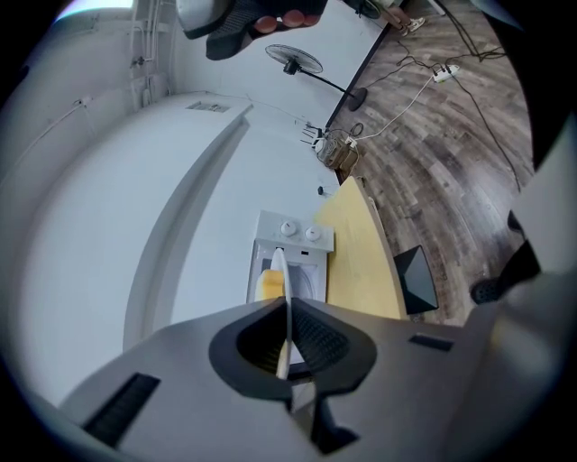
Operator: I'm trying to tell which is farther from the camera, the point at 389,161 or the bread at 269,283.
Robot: Looks like the point at 389,161.
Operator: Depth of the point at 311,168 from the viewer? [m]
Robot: Depth: 1.523 m.
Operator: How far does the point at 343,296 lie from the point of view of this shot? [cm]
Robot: Estimated at 35.1 cm.
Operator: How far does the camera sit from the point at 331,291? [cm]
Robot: I'd say 40.4 cm.
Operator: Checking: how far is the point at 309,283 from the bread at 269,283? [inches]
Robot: Close to 13.6 in.
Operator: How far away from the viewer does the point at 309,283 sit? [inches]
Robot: Its depth is about 17.1 in.
